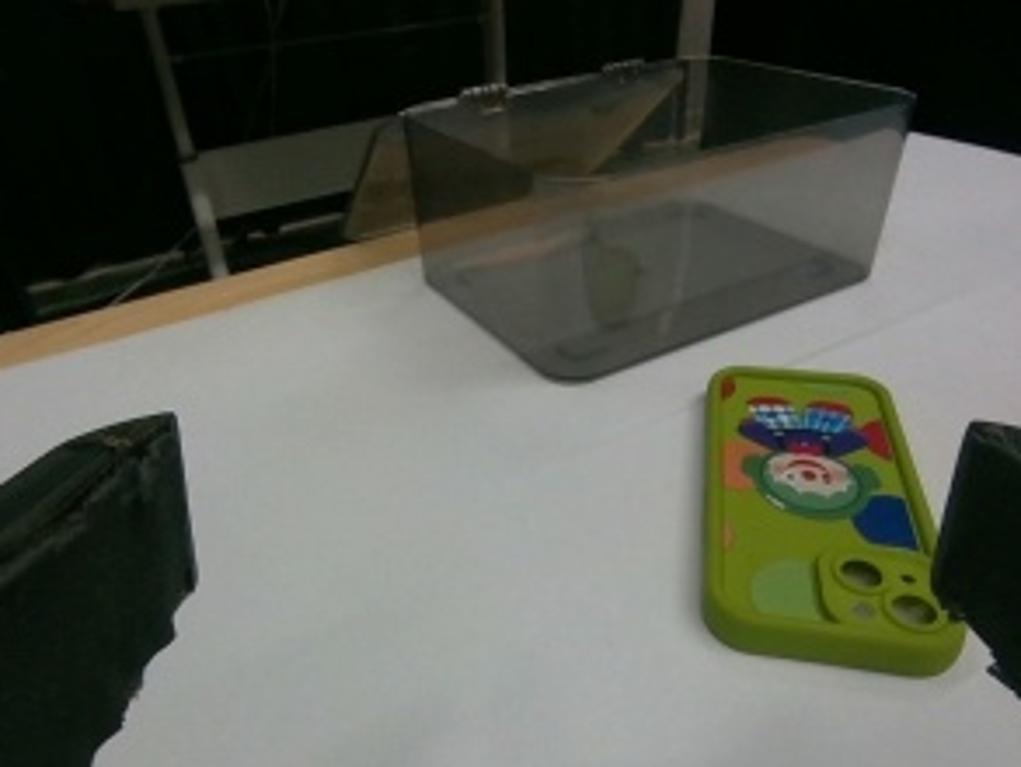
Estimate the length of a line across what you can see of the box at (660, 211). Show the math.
Actual size: about 25.6 cm
Endpoints: (424, 251), (892, 173)
Size in the image = sqrt((892 - 424)^2 + (251 - 173)^2) = 474 px
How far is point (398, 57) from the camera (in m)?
1.86
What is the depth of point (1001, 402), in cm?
33.1
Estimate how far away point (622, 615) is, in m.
0.25
